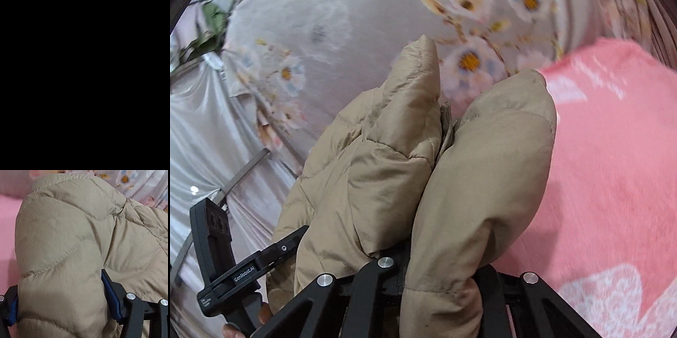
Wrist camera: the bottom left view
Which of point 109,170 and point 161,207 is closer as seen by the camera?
point 109,170

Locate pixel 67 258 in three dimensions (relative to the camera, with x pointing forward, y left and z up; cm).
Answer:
(9.2, 1.2, -0.3)

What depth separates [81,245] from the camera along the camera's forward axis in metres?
0.10

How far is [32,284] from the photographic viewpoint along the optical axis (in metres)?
0.08

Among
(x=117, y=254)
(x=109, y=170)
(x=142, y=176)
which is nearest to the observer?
(x=117, y=254)

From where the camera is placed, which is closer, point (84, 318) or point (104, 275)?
point (84, 318)

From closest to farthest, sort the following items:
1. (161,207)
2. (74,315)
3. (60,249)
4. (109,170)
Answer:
1. (74,315)
2. (60,249)
3. (109,170)
4. (161,207)

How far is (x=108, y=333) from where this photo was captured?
0.257 ft

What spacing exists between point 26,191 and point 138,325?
0.64 metres

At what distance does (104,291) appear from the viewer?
3.73 inches

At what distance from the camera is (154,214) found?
19.9 cm

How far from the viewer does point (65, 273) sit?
84mm

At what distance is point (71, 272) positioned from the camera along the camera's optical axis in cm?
8.6

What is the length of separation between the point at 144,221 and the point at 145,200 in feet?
2.55

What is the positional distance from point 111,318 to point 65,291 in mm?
43

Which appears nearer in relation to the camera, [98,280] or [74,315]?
[74,315]

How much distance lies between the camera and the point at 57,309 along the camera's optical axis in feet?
0.23

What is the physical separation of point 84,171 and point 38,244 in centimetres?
58.4

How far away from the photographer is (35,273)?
0.08 m

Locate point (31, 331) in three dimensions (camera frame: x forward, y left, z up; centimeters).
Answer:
(6.5, 3.2, -5.3)

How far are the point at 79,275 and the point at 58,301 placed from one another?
2.4 centimetres

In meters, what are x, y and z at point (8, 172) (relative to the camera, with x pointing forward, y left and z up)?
(0.380, 0.322, 0.354)

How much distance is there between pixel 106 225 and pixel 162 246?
4.27 inches
